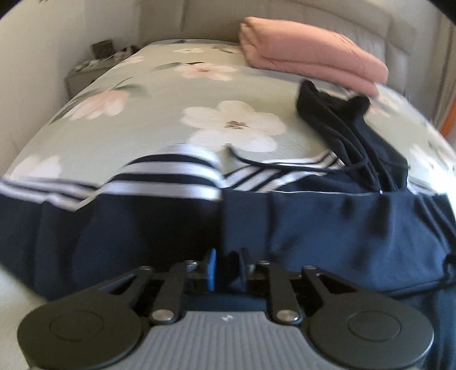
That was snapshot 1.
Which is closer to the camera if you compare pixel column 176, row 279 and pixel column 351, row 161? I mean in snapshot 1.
pixel column 176, row 279
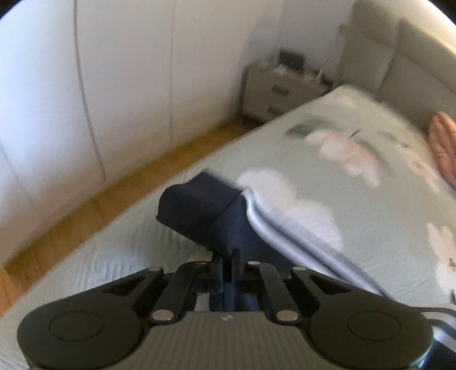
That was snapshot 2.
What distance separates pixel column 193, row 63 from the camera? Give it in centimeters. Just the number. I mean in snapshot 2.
91.4
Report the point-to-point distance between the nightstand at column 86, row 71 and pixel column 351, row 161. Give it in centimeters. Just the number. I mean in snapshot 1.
148.2
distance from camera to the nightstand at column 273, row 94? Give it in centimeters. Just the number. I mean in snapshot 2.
118.3
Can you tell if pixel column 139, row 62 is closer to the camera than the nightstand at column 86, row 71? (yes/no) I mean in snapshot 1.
Yes.
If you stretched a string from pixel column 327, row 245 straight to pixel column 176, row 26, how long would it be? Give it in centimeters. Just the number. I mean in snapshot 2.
100.3
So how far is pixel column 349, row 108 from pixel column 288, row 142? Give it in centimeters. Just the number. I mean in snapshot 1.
18.9
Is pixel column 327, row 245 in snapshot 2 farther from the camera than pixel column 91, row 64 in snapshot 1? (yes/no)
No.
